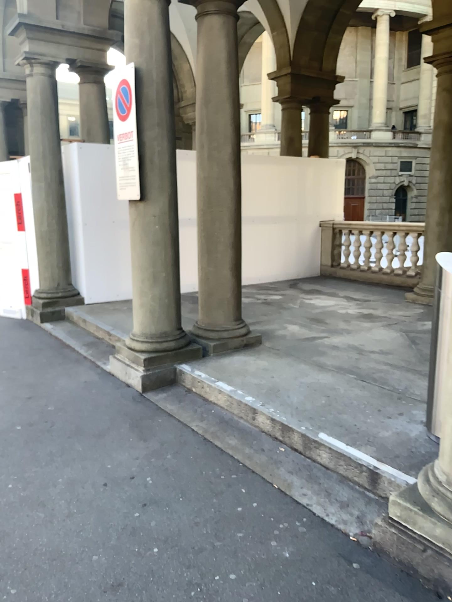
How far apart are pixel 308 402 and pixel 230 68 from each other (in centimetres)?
290

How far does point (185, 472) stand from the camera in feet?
9.37

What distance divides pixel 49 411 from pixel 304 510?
84.5 inches

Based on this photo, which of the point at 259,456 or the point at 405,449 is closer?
the point at 405,449

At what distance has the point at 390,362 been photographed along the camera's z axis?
13.7 ft

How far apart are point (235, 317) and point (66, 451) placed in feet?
6.83

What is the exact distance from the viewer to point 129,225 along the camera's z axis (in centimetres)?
427

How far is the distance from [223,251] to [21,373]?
2172 mm

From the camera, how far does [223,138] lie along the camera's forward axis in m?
4.42

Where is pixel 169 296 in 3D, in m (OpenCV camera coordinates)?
(-0.48, 0.02, 4.32)

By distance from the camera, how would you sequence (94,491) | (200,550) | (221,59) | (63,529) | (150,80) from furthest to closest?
(221,59) → (150,80) → (94,491) → (63,529) → (200,550)

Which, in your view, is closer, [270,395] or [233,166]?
[270,395]

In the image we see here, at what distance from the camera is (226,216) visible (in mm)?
4535

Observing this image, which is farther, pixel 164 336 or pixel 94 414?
pixel 164 336

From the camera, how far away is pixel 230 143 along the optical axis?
14.6 feet

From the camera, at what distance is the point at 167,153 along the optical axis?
4.09 meters

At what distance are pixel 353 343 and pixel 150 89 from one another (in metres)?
2.86

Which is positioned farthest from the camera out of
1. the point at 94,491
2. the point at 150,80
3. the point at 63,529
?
the point at 150,80

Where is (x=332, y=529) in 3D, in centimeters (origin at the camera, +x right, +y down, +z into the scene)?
(50, 109, 233)

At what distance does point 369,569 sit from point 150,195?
10.1 ft

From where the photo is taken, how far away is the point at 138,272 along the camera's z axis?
4.29 metres

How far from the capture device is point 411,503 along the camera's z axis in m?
2.10

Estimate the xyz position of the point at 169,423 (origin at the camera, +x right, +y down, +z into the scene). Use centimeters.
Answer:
(-39, 90, 350)
